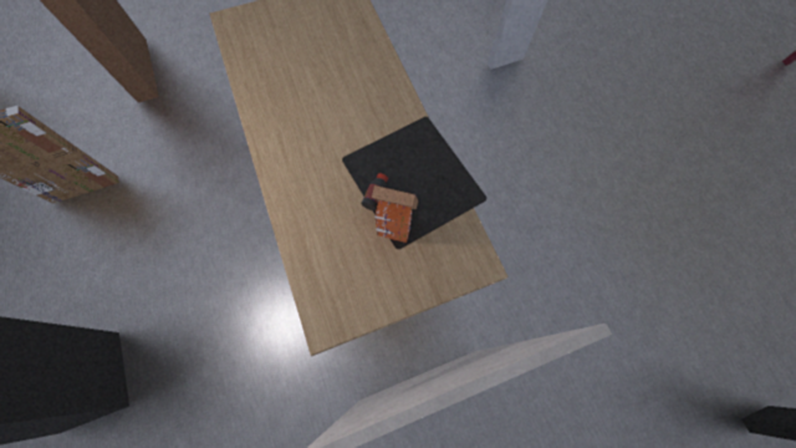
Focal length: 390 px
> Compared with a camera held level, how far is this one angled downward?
69 degrees.
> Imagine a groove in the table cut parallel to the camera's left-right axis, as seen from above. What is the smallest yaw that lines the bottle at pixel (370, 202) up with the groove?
68 degrees.
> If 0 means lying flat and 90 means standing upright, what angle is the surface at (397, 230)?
90 degrees.
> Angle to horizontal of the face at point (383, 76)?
0 degrees.
